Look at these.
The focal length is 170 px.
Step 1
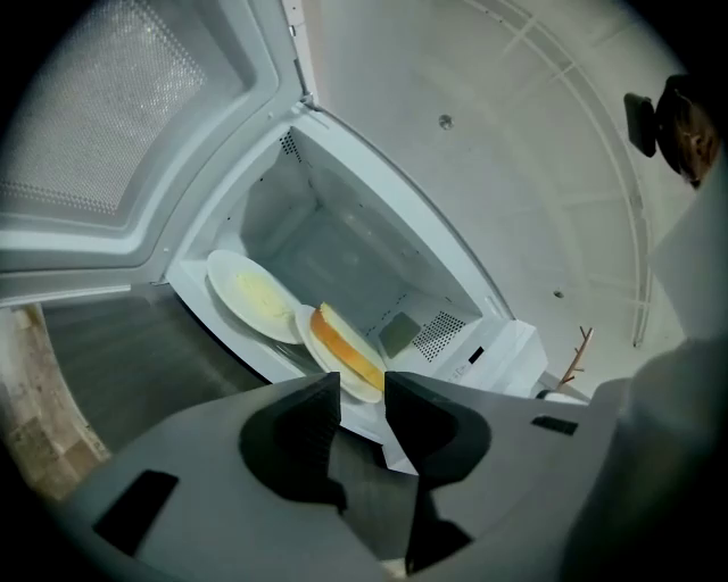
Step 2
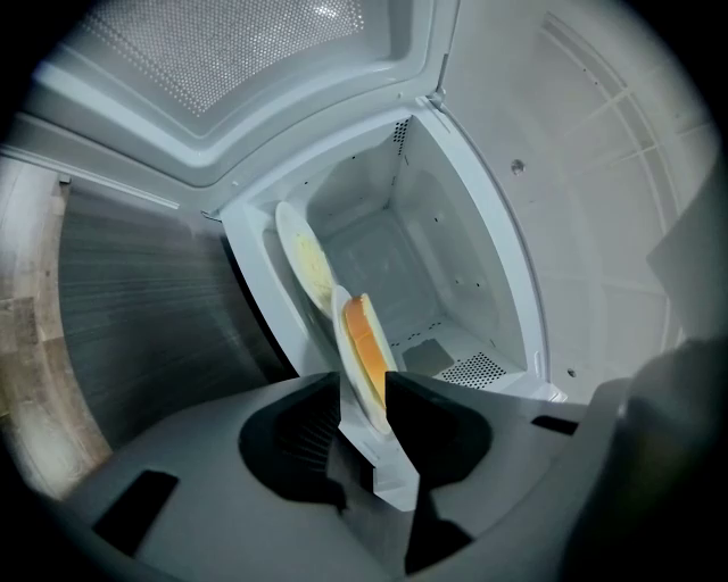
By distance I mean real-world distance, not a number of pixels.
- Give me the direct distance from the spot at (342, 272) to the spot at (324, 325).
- roughly 9.1 inches
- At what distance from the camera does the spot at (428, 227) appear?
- Maybe 10.8 inches.
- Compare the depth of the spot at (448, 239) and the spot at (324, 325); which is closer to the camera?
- The spot at (324, 325), by the look of it.
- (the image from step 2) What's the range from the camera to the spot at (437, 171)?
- Maybe 5.5 inches.
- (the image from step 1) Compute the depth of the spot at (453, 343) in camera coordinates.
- Maybe 7.0 inches.
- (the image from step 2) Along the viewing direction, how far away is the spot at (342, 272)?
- 15.2 inches or so.
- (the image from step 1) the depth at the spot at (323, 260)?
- Estimated at 15.3 inches.
